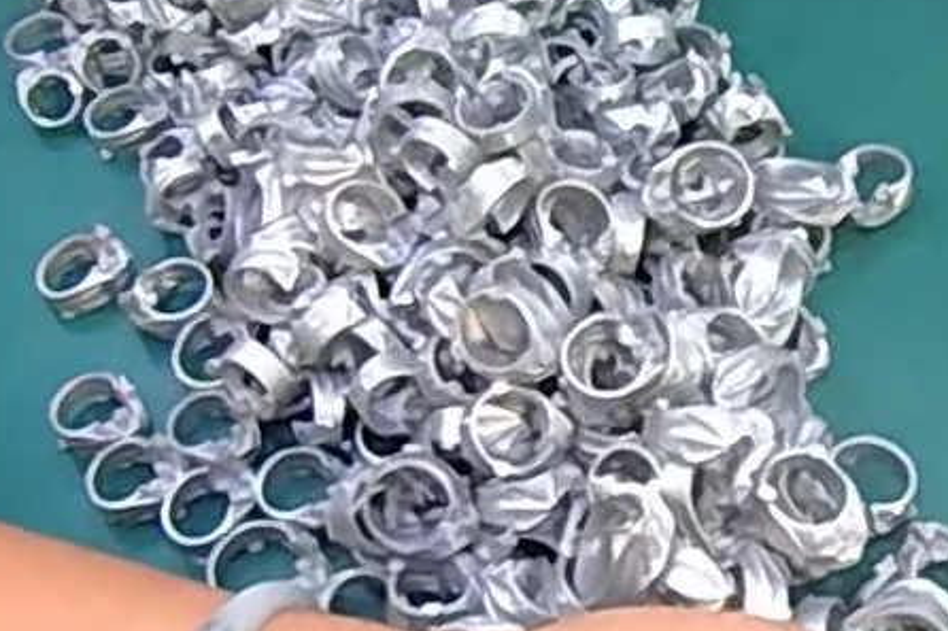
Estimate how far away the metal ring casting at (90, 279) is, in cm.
42.7
